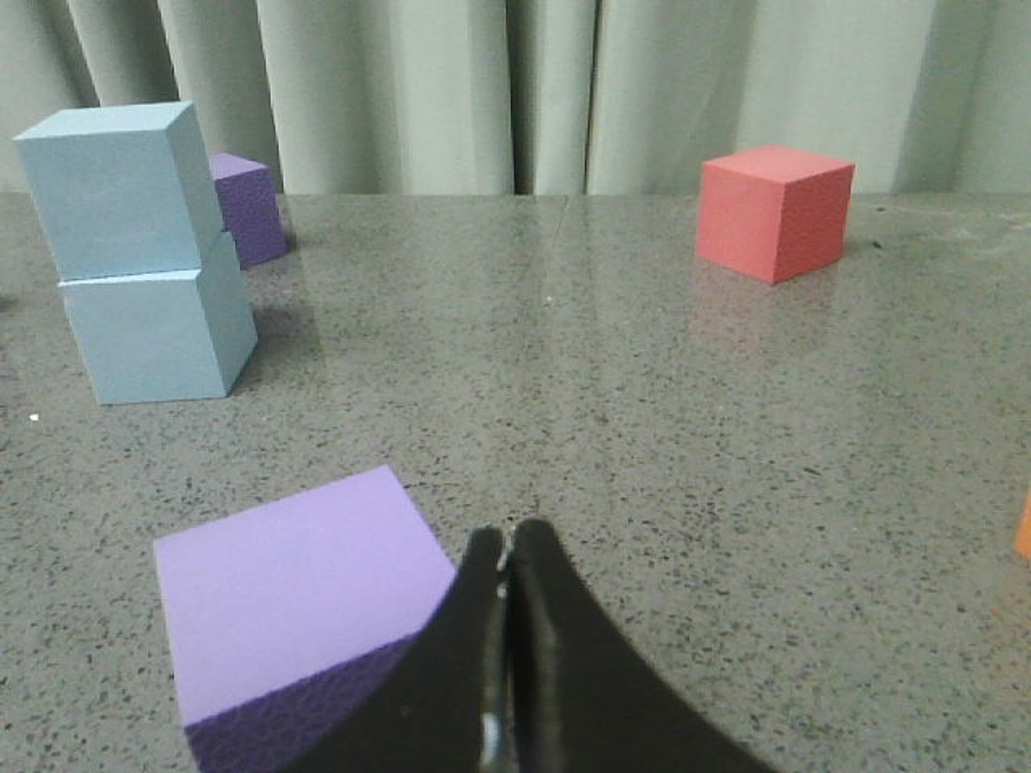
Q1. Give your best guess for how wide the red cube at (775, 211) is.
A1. ~0.085 m

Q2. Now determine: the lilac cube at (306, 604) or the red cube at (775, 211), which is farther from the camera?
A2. the red cube

